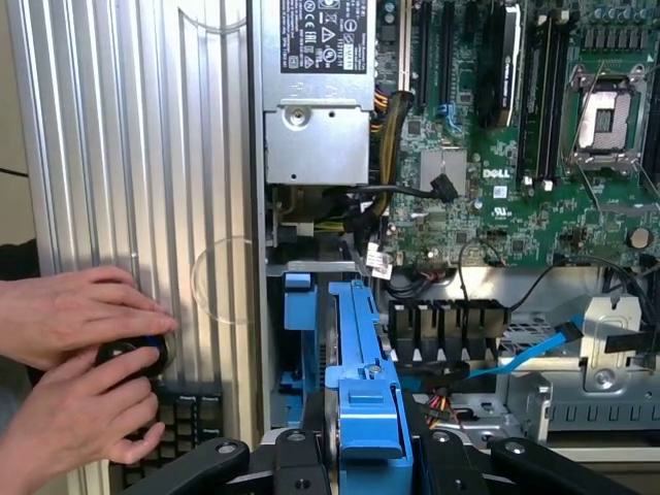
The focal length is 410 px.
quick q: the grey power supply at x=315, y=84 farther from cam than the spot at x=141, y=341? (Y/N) N
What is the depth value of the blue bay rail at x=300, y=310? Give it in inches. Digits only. 10.8
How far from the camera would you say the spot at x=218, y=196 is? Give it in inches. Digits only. 16.6
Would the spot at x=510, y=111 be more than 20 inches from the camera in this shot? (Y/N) N
